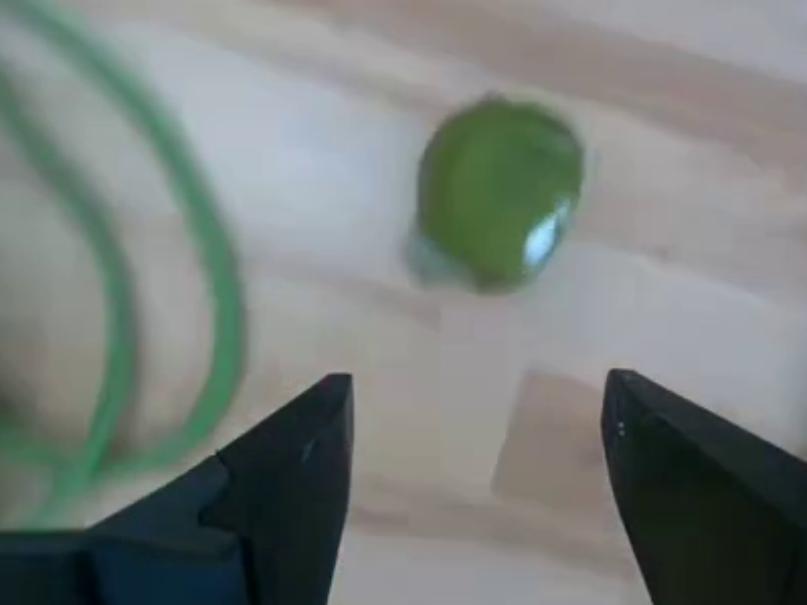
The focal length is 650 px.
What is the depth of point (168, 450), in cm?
20.5
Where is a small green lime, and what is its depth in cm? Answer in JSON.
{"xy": [500, 193], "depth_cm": 18.0}
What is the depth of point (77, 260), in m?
0.209
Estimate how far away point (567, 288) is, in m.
0.210
